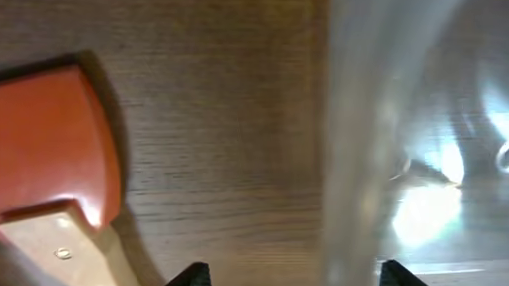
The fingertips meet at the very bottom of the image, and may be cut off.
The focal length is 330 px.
If the hand keeps moving straight where it points, how far until the fingertips are level with the pale wooden handle at column 78, row 254?
1: 22.8 cm 2: 4.7 cm 3: 10.4 cm
2
Lateral shift needed to align the end effector with the pale wooden handle at column 78, row 254?
1: left: 10.4 cm 2: right: 10.4 cm
1
